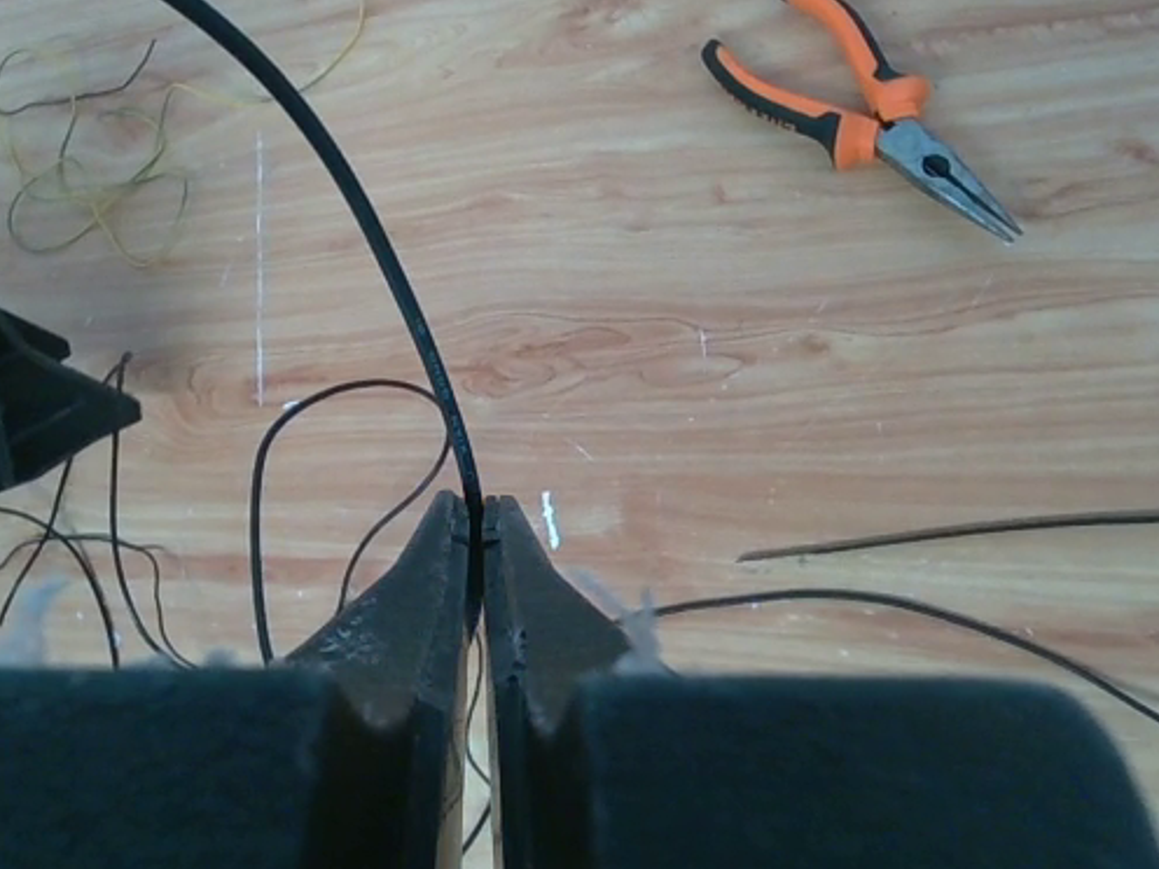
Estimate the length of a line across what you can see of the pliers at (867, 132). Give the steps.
True size ≈ 4.7 cm
Edge pixels: (838, 167), (917, 75)
Apparent size = √((917 - 838)² + (167 - 75)²) = 121 px
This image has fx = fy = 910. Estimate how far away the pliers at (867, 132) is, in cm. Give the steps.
Depth = focal length × true size / apparent size = 910 × 4.7 / 121 = 35.3 cm
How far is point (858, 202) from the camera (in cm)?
38.8
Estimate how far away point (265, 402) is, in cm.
48.4
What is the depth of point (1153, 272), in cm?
33.9
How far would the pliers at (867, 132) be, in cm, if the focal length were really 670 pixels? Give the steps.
Depth = focal length × true size / apparent size = 670 × 4.7 / 121 = 26.0 cm
